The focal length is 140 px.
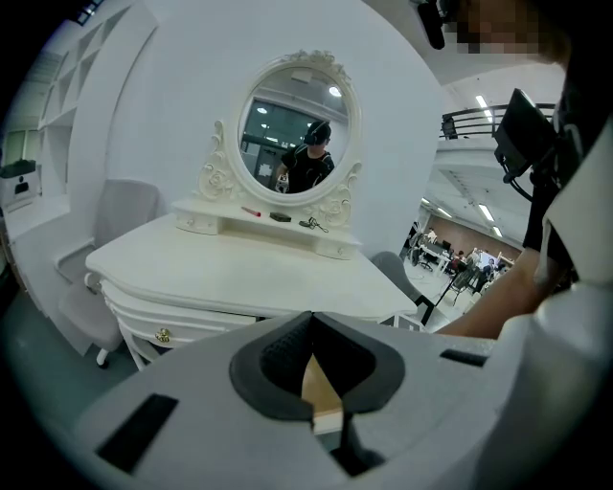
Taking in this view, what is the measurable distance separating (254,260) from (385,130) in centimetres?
79.7

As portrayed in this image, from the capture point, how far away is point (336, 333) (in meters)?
0.077

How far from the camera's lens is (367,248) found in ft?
2.549

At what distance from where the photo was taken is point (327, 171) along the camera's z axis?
0.585m

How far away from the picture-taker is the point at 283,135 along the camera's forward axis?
1.669 ft

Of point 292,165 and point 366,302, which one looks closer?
point 366,302

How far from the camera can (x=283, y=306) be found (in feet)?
0.957

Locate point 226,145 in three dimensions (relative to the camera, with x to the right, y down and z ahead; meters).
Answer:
(-0.308, -0.365, 0.443)

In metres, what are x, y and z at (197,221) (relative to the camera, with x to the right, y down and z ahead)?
(-0.380, -0.072, 0.424)

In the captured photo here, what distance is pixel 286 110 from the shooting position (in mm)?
465

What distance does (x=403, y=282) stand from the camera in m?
0.819

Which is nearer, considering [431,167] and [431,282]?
[431,167]

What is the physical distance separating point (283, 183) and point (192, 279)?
0.483 meters

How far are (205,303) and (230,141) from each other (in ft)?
1.812

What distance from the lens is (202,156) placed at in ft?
1.481

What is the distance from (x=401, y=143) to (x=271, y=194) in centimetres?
70.1

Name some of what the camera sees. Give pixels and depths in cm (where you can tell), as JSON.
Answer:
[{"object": "oval mirror", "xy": [297, 125]}, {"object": "vanity", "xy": [239, 272], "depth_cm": 35.0}, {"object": "grey chair", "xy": [115, 221]}]

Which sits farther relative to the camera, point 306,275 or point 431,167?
point 431,167
